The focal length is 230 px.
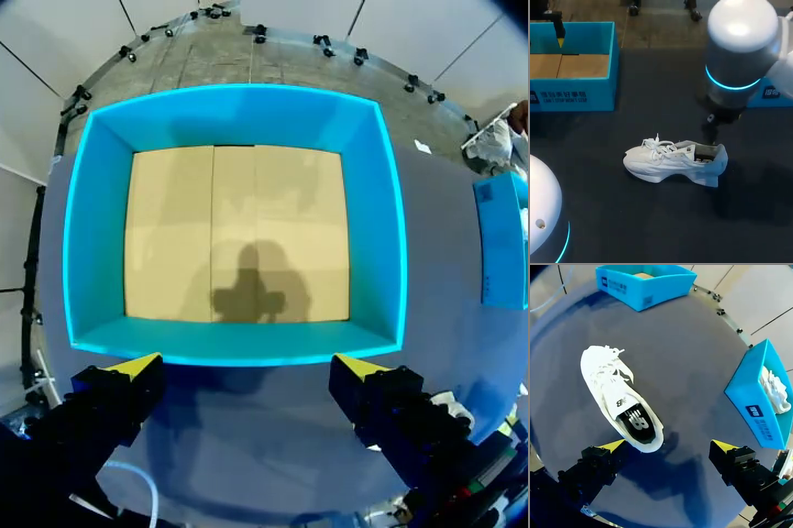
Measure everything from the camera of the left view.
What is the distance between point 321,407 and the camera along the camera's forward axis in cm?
34.5

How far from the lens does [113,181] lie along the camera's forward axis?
10.82 inches

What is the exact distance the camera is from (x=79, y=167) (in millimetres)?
195

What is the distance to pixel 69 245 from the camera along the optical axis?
192 millimetres

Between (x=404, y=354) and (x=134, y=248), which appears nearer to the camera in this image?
(x=134, y=248)

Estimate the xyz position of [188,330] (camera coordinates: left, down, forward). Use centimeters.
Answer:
(9.7, 8.6, 28.2)

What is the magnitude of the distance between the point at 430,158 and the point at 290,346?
1.604ft

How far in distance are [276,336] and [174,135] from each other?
321 mm

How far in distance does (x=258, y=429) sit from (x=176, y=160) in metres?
0.48

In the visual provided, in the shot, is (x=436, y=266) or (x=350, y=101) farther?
(x=436, y=266)

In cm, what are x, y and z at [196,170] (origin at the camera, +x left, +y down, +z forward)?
(10.4, -14.8, 33.4)

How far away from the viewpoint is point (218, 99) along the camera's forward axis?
0.23 meters

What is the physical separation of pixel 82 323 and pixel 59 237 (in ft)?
0.79

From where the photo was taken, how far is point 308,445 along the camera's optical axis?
341mm

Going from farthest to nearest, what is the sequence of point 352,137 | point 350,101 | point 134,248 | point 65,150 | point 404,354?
point 65,150, point 404,354, point 134,248, point 352,137, point 350,101

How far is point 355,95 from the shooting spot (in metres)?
1.19

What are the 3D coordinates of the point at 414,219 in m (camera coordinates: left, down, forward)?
(-0.286, -0.085, 0.366)

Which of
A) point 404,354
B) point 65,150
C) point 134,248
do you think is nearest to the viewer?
point 134,248

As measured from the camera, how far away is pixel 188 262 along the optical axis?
331mm

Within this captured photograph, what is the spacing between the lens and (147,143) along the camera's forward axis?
30.5 centimetres

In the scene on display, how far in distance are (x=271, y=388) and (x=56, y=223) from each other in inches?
19.82

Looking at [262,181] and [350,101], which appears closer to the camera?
[350,101]

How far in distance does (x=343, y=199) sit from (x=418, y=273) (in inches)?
7.84
